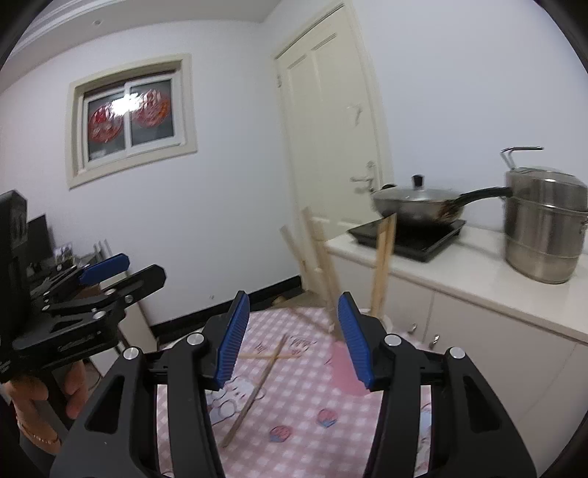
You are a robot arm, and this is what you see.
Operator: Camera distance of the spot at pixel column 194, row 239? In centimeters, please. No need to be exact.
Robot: 154
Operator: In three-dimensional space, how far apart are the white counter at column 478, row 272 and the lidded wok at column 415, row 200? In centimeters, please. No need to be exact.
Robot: 24
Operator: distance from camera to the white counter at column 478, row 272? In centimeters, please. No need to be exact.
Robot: 38
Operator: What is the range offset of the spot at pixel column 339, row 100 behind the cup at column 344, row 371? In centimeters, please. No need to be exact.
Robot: 82
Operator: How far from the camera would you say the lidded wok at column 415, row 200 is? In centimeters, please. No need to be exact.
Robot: 52
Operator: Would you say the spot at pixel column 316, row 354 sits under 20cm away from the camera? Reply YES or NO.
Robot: NO
